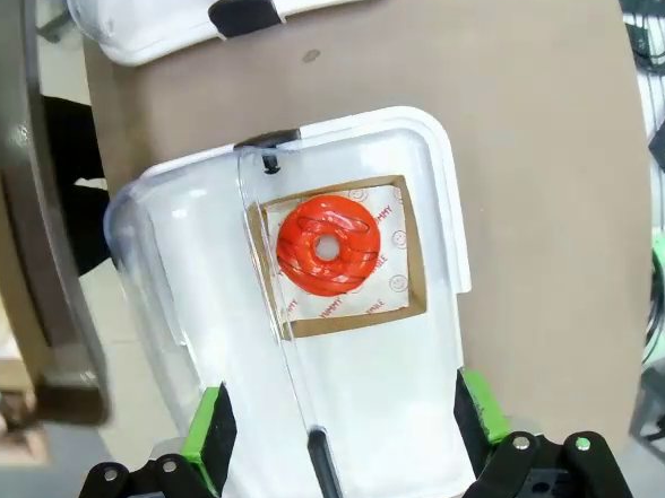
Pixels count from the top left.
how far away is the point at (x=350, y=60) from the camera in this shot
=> The point at (x=350, y=60) sits about 35.4 centimetres away.
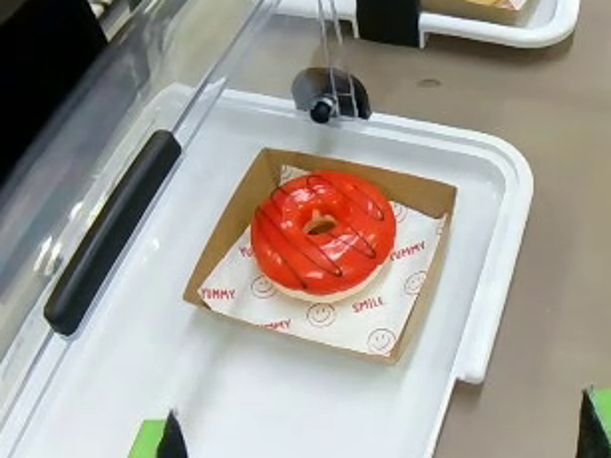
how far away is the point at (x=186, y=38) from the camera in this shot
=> The point at (x=186, y=38) sits about 36.6 centimetres away.
